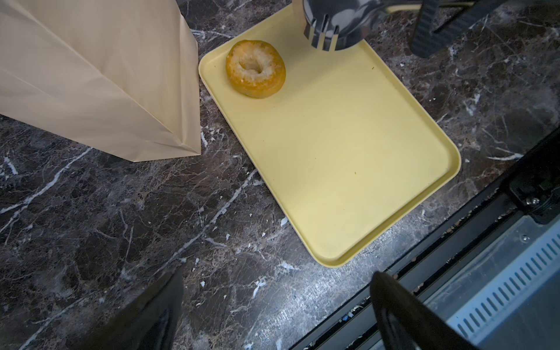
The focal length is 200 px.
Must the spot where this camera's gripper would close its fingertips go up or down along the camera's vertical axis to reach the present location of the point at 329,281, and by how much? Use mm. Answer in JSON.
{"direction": "down", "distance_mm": 99}

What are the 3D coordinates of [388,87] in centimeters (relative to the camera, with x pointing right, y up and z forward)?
(19.2, 13.4, 33.5)

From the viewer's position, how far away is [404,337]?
7.9 centimetres

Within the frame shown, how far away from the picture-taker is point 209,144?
0.329m

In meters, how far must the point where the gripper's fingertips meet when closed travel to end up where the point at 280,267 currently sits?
0.211

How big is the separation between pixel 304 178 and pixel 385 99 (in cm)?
18.9

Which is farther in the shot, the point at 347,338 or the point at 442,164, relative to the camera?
the point at 442,164

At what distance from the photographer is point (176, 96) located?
26.1cm

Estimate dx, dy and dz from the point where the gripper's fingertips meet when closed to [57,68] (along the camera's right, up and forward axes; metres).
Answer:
(-0.151, 0.116, 0.039)

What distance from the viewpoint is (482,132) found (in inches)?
12.94

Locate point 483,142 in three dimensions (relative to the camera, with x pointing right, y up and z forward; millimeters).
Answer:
(345, 44, 325)

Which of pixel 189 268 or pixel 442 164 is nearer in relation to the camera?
pixel 189 268

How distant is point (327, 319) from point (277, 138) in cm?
25.9

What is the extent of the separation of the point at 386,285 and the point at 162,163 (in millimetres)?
338

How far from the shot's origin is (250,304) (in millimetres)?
279

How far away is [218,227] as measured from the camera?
30.0 centimetres

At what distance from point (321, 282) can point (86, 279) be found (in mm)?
344

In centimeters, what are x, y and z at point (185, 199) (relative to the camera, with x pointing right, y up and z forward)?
(-14.4, -4.3, 30.9)

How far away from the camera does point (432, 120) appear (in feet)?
1.100

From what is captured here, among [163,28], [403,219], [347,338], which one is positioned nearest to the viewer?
[163,28]

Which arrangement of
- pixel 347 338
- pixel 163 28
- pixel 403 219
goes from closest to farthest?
pixel 163 28
pixel 347 338
pixel 403 219

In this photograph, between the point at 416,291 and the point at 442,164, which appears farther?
the point at 442,164

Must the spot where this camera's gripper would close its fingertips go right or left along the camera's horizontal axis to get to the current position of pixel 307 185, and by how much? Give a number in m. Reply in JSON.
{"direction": "right", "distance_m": 0.048}

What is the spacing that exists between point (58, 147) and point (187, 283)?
0.306m

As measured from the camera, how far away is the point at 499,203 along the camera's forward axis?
0.998 feet

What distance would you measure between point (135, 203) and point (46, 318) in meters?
0.183

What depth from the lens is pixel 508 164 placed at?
316 millimetres
